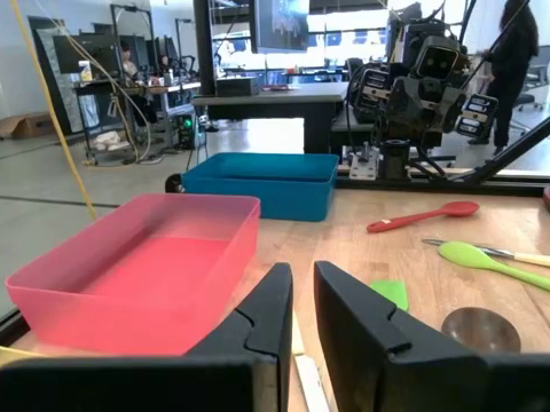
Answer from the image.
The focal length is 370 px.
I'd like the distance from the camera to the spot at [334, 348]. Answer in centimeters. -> About 8.4 centimeters.
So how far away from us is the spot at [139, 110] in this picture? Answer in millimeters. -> The spot at [139, 110] sits about 4460 millimeters away.
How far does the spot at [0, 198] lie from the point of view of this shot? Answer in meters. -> The spot at [0, 198] sits about 3.281 meters away.
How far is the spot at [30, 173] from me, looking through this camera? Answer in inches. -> It's 158.7 inches away.
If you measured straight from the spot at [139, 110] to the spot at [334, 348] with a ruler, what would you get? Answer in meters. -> Roughly 4.831 meters in a straight line.
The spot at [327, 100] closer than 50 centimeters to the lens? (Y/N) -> N
